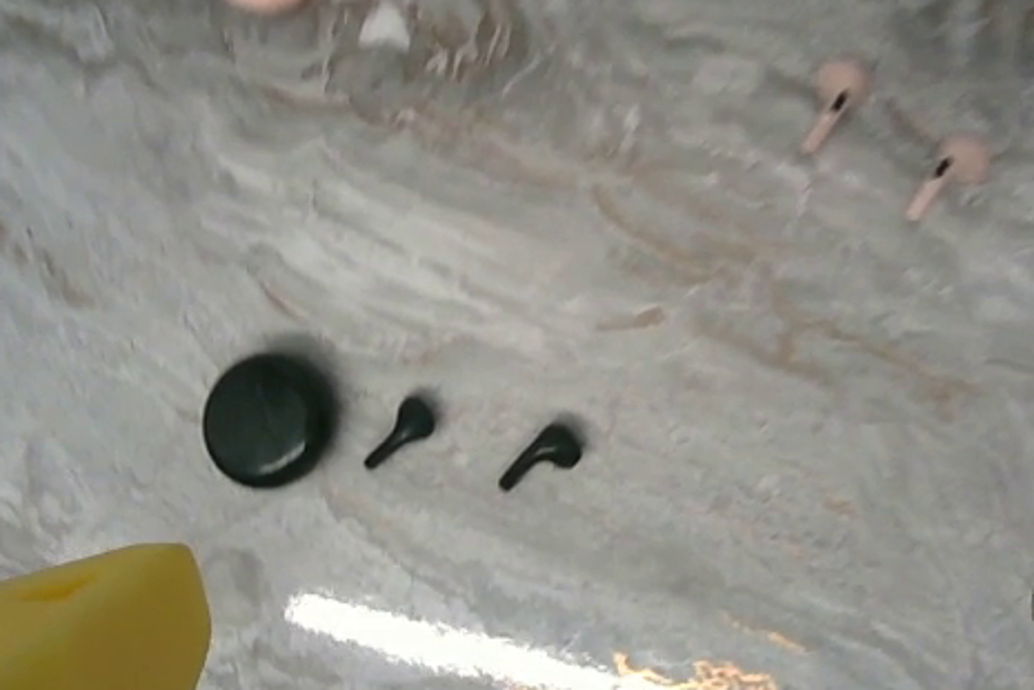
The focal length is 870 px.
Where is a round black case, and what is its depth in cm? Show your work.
Position in the image: (267, 417)
Edge pixels: (267, 352), (267, 486)
Apparent span = 486 - 352 = 134 px
Actual span ≈ 4.7 cm
Depth = focal length * actual span / apparent span = 870 * 4.7 / 134 = 30.5 cm
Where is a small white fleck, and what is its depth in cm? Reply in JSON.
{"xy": [383, 27], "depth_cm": 33.5}
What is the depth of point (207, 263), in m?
0.338
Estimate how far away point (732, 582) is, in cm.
28.5
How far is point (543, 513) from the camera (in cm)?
30.0
